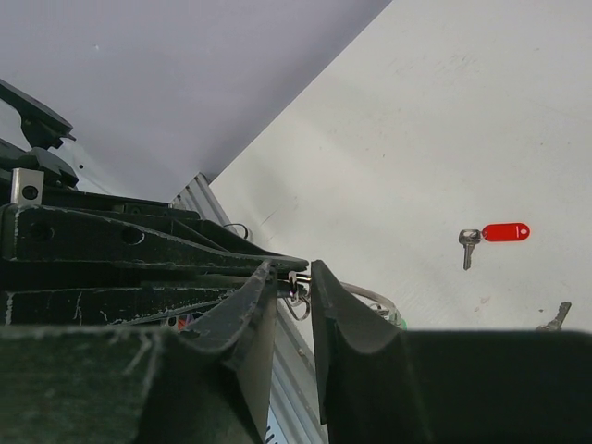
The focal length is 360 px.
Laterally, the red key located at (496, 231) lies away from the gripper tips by 23.8 cm to the right.
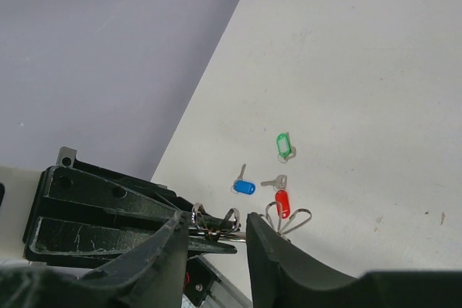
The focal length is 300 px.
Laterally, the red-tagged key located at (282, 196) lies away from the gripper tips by 10.3 cm to the right.
